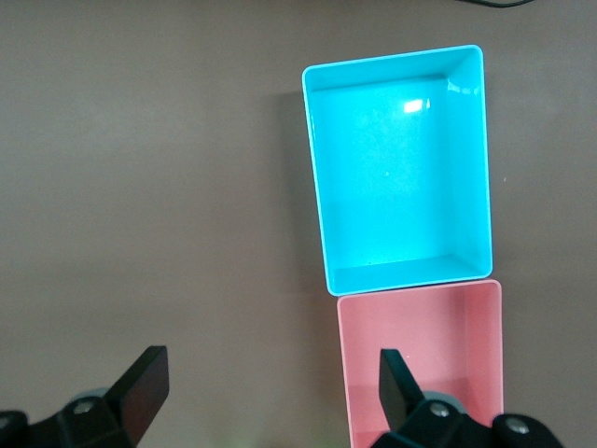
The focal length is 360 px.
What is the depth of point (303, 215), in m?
0.606
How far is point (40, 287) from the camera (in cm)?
62.8
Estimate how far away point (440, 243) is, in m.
0.610
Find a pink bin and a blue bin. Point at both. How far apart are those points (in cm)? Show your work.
Pink bin: at (444, 327), depth ≈ 63.3 cm
Blue bin: at (396, 121), depth ≈ 58.1 cm
Gap in the image plane ≈ 36.0 cm
Depth gap = 63.3 - 58.1 = 5.2 cm
Distance = sqrt(gap in the image plane^2 + depth gap^2) = sqrt(36.0^2 + 5.2^2) = 36.4 cm
